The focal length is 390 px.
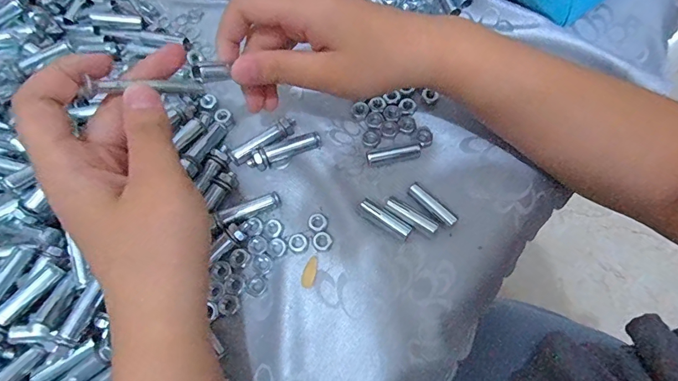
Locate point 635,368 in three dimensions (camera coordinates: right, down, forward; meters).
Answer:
(0.279, 0.168, 0.356)

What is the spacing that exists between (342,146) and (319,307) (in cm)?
11.9

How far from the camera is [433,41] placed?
0.755ft

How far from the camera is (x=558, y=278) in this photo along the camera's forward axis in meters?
1.00

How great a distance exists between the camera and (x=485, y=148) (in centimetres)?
29.2

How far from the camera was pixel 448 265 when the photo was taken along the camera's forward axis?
26.4 cm

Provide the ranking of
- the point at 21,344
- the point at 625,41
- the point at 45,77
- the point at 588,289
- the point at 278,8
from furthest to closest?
the point at 588,289 → the point at 625,41 → the point at 21,344 → the point at 278,8 → the point at 45,77

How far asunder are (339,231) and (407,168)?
7.0 cm

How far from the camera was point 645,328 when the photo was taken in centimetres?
38.4

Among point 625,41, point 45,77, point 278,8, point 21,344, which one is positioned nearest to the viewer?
point 45,77

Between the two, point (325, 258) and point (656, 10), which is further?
point (656, 10)

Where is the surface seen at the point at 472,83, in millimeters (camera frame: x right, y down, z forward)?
(83, -66, 240)

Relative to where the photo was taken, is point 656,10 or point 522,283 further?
point 522,283

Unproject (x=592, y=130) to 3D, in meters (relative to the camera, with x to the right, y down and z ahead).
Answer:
(0.164, -0.038, 0.247)

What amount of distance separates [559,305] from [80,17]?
1.10 meters

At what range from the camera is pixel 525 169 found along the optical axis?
0.28 metres

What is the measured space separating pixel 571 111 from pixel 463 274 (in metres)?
0.13

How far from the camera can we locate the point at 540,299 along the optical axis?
98.7cm

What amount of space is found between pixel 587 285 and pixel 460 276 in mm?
922

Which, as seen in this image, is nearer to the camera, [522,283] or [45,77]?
[45,77]

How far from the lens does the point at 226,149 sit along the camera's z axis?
0.29m

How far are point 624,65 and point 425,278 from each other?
226 millimetres

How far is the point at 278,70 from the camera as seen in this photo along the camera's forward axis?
0.742 feet
